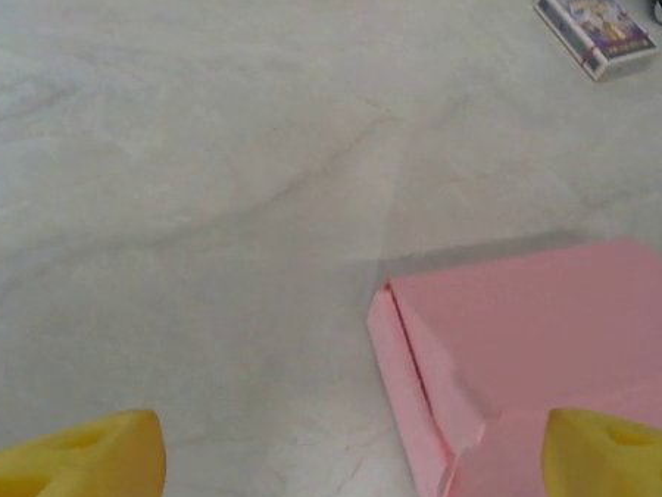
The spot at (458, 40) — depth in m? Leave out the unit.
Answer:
0.428
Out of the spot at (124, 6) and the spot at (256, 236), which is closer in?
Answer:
spot at (256, 236)
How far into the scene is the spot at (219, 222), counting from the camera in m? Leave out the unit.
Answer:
0.326
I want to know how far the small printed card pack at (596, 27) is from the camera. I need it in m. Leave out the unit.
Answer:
0.430
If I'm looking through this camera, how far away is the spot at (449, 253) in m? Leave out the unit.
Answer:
0.338
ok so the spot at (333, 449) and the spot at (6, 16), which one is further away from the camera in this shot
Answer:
spot at (6, 16)
